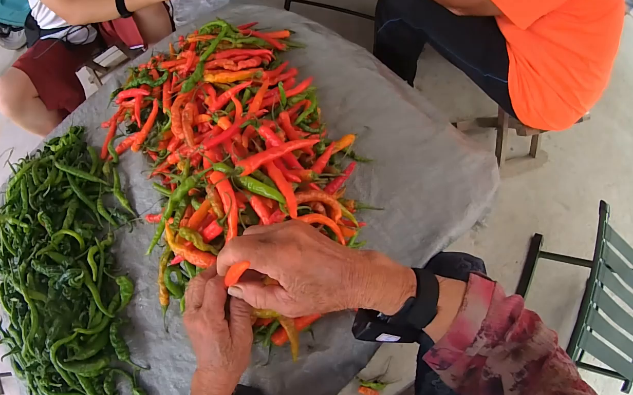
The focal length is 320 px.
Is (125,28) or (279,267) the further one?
(125,28)

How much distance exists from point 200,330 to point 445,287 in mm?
232

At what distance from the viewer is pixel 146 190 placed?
470 millimetres

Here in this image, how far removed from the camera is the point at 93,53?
83.6 cm

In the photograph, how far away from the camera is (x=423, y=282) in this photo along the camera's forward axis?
0.266m

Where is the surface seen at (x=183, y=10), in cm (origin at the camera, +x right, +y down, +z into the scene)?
(-62.1, -93.7, 125.7)

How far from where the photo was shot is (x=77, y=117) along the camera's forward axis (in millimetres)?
611

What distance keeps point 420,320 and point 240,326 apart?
0.552 feet

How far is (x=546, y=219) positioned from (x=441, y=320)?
3.041 ft

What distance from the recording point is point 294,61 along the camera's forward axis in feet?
1.890

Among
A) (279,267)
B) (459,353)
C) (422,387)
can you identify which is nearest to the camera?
(279,267)

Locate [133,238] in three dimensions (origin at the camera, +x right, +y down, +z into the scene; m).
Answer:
(-0.293, 0.065, 0.446)

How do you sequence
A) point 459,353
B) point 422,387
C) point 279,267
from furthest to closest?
1. point 422,387
2. point 459,353
3. point 279,267

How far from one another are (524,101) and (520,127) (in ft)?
0.327

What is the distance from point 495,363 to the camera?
0.795ft

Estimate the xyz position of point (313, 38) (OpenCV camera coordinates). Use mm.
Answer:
(2, -338, 612)

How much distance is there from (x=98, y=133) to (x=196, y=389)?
596mm

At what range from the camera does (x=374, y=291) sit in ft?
0.819

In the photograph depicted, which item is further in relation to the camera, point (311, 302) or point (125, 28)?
point (125, 28)

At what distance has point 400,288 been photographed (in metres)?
0.257

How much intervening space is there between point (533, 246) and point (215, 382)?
3.166 feet

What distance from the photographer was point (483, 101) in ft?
3.275
